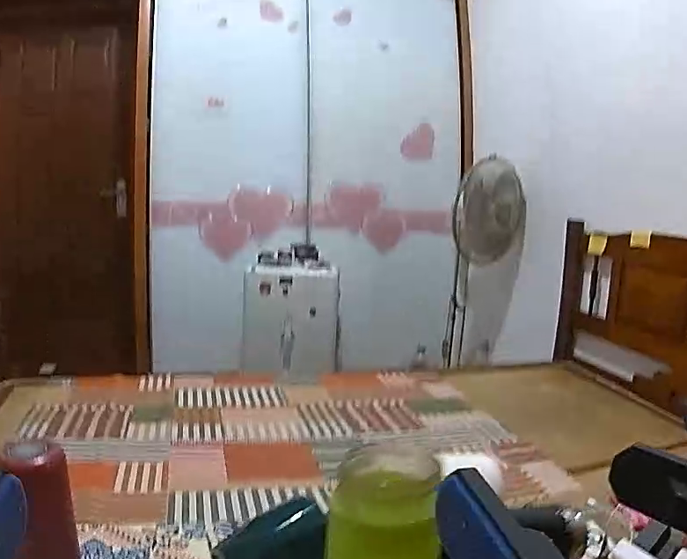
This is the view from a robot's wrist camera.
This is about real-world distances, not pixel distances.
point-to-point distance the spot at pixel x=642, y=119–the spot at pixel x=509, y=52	2.8 feet
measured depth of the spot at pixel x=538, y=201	6.9 feet
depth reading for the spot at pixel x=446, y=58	8.2 feet
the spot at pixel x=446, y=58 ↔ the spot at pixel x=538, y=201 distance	2.9 feet
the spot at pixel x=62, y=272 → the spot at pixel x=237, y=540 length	8.8 feet
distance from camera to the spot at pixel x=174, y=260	7.4 feet
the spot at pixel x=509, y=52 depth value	7.2 feet
